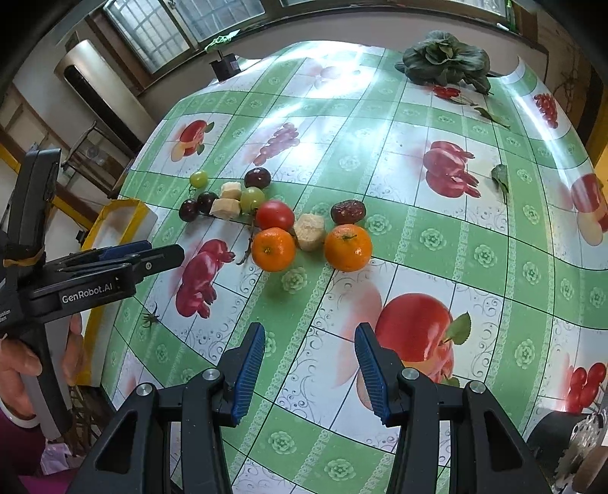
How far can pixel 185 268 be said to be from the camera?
0.786ft

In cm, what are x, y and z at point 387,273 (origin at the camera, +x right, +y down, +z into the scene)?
(6.4, 0.3, 17.5)

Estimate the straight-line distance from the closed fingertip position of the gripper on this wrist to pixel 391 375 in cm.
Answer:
6.1

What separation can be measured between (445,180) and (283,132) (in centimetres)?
22.3

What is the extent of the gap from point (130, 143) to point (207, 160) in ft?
5.778

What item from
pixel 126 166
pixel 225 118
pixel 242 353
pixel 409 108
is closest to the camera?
pixel 242 353

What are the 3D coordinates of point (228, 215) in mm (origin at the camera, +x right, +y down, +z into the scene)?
(-81, -57, 233)

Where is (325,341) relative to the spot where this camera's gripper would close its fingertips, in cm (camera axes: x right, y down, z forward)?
(1.4, 1.7, 3.9)

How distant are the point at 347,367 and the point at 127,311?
290mm

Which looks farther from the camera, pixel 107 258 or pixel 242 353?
pixel 107 258

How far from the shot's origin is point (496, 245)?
5.98 inches

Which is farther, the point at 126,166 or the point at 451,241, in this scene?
the point at 126,166

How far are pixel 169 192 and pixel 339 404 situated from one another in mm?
379

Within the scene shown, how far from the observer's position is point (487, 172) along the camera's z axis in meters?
0.178

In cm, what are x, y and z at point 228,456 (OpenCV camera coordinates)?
(-6.7, 16.3, 14.7)

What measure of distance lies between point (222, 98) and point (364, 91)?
258 mm

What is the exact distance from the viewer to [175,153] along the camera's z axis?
338mm

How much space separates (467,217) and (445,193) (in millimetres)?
32

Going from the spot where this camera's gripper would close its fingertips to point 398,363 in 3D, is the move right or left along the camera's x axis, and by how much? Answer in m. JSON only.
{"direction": "right", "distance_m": 0.036}

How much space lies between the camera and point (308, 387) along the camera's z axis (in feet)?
0.518

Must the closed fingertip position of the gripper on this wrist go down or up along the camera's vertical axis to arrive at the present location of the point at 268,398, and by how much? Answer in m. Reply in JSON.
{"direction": "down", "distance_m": 0.064}

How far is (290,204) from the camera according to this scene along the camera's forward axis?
228 mm

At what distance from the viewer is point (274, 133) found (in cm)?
29.4

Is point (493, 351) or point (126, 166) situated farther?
point (126, 166)

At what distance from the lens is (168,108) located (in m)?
1.277

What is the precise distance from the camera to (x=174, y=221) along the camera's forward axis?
0.285 m

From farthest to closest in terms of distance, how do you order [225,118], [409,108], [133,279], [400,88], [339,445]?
[225,118], [400,88], [409,108], [339,445], [133,279]
